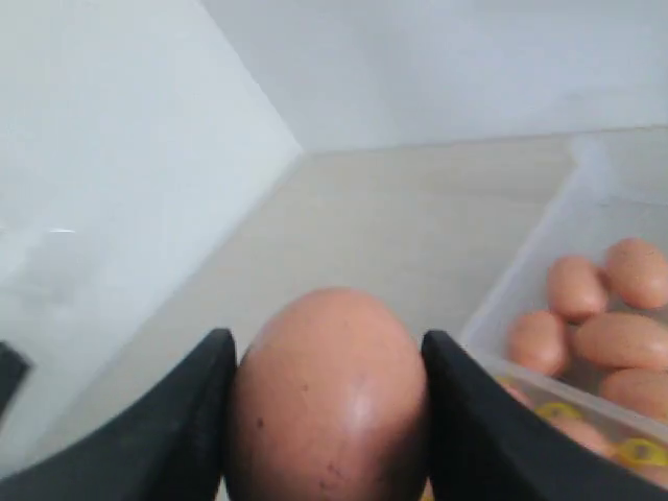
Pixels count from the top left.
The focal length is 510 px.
### From the camera's point of view, which is nearer: the spot at (319, 305) or the spot at (575, 434)?
spot at (319, 305)

### So how far away from us is the spot at (118, 182) in this picture? Use cm. Round it. Leave out the unit.
79

### From where this photo was taken, how far away is the spot at (281, 290)? Use cm. Round it. Leave out the unit.
69

### please estimate depth for the spot at (206, 199)
Use cm. Round it. Leave out the unit.
89

